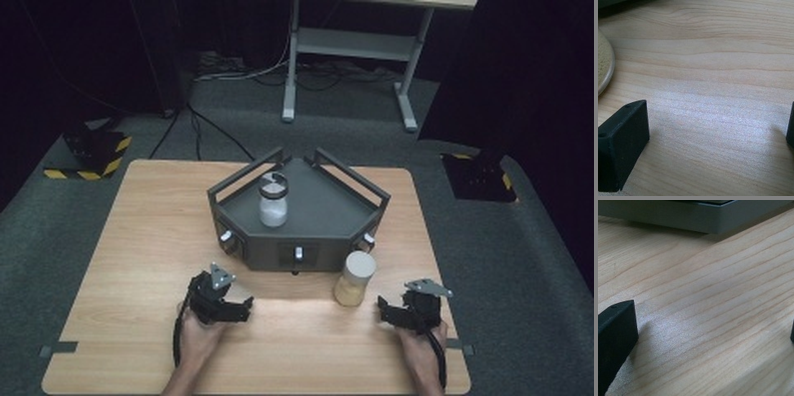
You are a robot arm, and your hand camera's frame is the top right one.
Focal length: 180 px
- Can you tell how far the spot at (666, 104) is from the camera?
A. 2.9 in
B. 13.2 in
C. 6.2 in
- C
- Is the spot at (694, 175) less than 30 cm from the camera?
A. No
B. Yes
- B
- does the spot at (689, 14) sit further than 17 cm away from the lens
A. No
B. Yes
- B
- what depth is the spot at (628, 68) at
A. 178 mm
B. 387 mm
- A
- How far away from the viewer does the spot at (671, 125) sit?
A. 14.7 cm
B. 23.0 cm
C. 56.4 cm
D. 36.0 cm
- A
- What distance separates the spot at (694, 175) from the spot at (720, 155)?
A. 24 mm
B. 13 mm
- A
